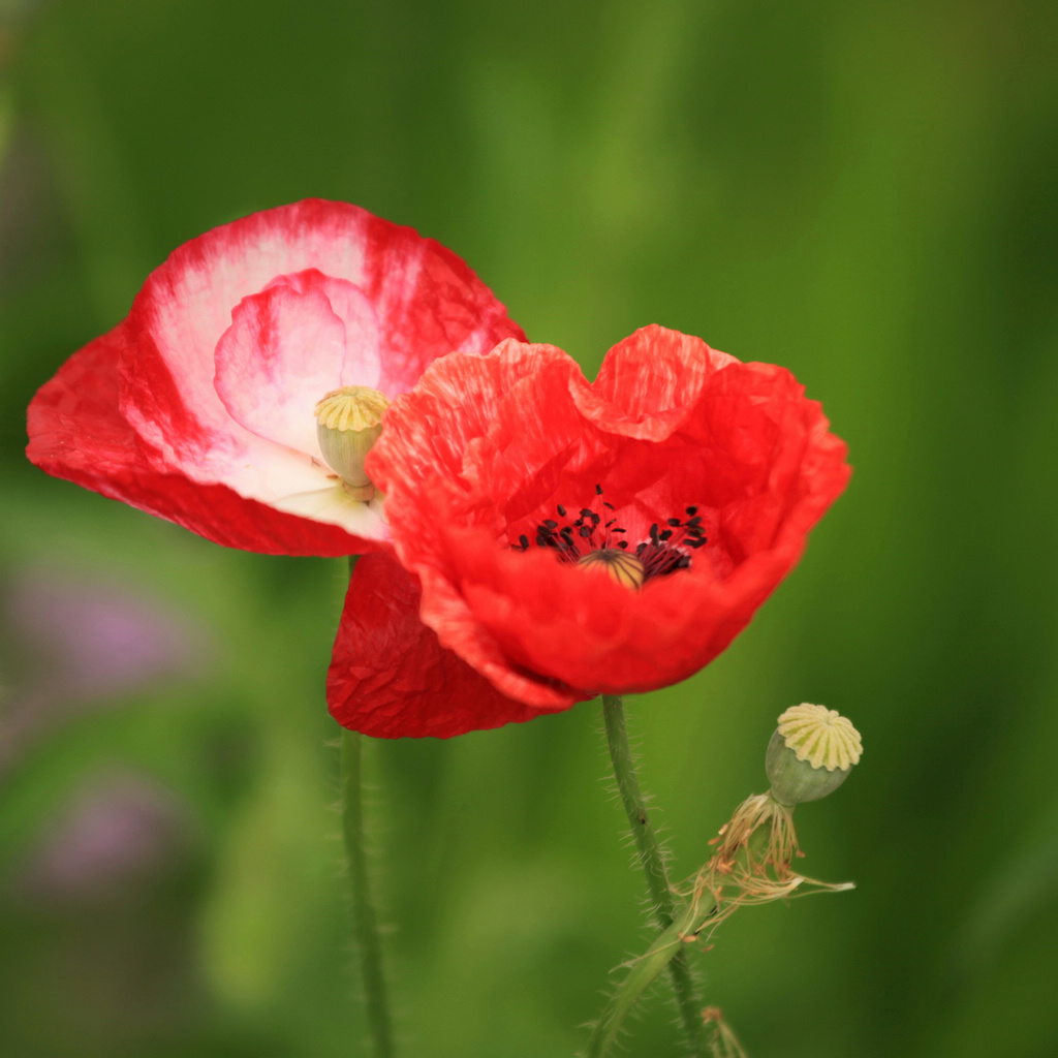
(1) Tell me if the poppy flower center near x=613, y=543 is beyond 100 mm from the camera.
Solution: yep
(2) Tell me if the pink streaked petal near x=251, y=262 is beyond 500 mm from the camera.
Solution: nope
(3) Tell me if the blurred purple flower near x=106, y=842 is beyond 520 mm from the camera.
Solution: nope
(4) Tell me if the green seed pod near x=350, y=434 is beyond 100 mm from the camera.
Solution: yep
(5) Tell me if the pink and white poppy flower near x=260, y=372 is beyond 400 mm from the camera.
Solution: nope
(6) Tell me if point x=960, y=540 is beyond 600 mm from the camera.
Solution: nope
